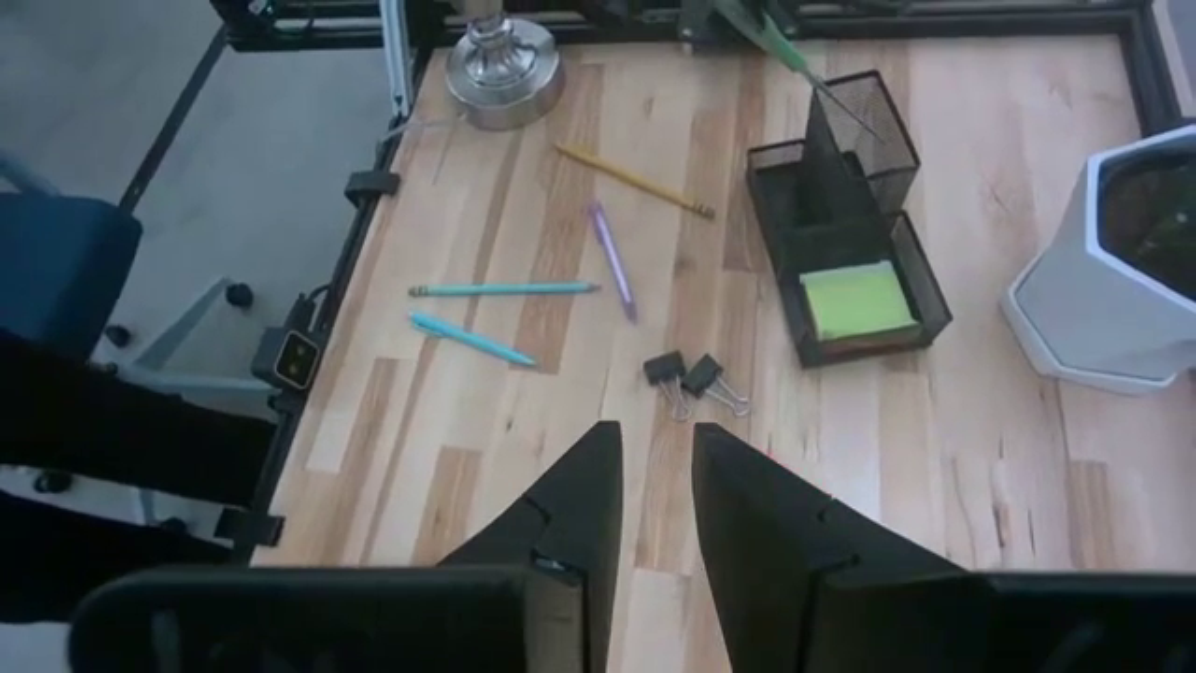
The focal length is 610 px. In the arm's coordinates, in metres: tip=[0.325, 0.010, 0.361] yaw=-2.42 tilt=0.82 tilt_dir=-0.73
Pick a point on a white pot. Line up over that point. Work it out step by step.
White pot: at (1103, 320)
Going straight down, the gripper lands at: (680, 588)
Gap right in the picture ≈ 0.282 m
Gap up in the picture ≈ 0.149 m
Picture right, in the arm's axes = (cos(yaw), sin(yaw)) = (cos(-2.42), sin(-2.42)) = (-0.751, -0.661)
Picture up, in the arm's axes = (-sin(yaw), cos(yaw)) = (0.661, -0.751)
Move = gap right × picture right + gap up × picture up = 0.282 × (-0.751, -0.661) + 0.149 × (0.661, -0.751) = (-0.113, -0.298) m
Goal = tip + move = (0.325, 0.010) + (-0.113, -0.298) = (0.212, -0.288) m
Length of the move = √((-0.113)² + (-0.298)²) = 0.319 m
Lined up to begin with (within 0.02 m)? 0.319 ≥ 0.02, so no
